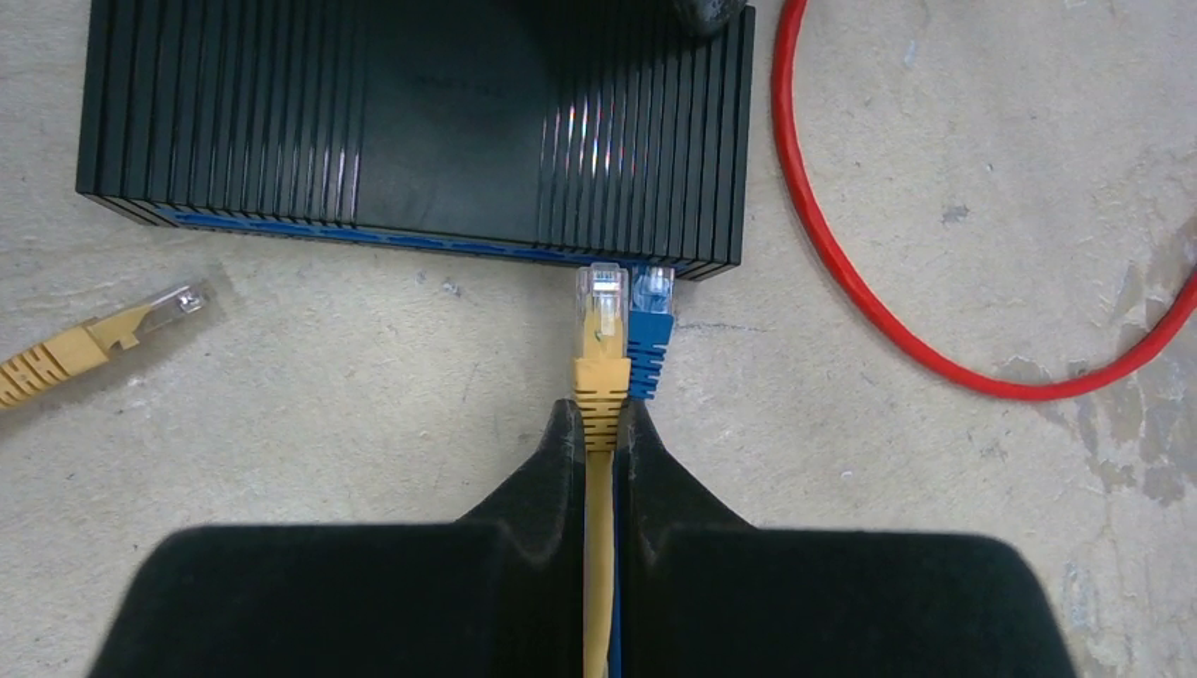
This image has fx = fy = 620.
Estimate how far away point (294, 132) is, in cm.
12.7
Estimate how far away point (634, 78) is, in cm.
14.6
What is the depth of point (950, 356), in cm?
19.7
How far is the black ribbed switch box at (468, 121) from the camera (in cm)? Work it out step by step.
Actual size ≈ 13.9 cm
Opposite edges: (84, 88), (745, 145)
Size in pixels = √((745 − 84)² + (145 − 88)²) = 663 px
Depth = focal length × actual size / size in pixels = 620 × 13.9 / 663 = 13.0 cm
